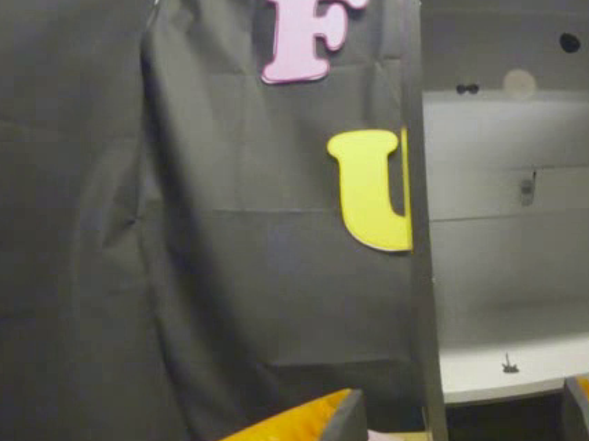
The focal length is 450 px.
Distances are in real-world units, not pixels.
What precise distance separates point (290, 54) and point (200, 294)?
2.417 ft

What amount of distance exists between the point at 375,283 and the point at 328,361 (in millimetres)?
261

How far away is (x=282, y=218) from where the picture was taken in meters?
1.081

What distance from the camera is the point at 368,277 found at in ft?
3.362

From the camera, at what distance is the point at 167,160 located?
1.158 metres

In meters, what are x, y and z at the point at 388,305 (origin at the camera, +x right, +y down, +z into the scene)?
(0.208, 0.227, 1.003)

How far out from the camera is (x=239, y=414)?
1145mm

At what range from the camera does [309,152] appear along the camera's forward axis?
106.0cm

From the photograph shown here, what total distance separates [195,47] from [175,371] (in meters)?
1.018

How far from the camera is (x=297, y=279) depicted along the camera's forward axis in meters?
1.077

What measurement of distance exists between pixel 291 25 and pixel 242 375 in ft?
3.443

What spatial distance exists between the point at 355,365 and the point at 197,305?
0.441 meters

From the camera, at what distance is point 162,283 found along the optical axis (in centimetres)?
118.9

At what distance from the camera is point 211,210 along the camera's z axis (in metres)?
1.130

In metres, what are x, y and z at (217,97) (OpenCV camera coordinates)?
(-0.222, -0.355, 1.130)

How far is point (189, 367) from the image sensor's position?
118.4 cm

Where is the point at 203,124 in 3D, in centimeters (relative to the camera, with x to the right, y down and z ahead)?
(-25.3, -27.3, 114.1)

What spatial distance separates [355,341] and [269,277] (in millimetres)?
267
